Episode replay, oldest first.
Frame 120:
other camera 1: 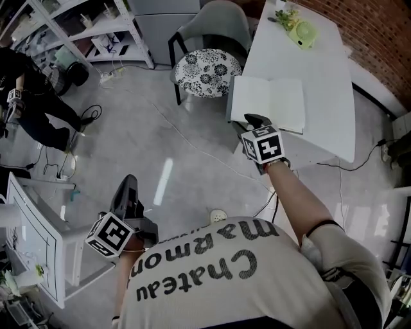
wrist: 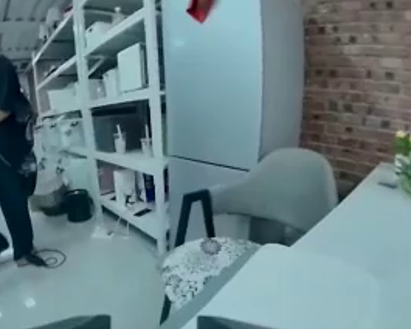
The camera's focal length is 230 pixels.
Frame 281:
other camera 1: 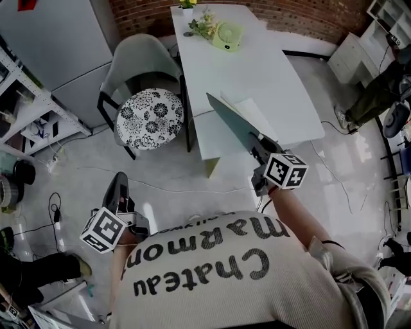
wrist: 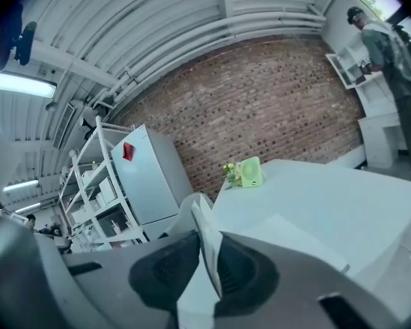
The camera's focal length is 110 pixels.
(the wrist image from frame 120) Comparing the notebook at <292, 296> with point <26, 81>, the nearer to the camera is the notebook at <292, 296>.
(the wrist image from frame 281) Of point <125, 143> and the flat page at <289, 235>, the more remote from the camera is point <125, 143>.
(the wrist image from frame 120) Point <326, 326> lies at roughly 178 mm from the camera.
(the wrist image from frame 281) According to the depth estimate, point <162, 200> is 929 mm from the camera.
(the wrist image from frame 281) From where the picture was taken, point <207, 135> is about 1452 mm away.
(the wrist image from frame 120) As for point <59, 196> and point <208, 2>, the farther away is point <59, 196>.
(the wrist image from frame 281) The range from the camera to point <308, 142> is 1173 mm.
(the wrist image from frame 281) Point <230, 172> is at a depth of 766 mm.
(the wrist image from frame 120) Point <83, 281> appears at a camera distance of 1138 mm.
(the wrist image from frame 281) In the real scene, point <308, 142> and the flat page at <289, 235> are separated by 1597 mm, point to point.
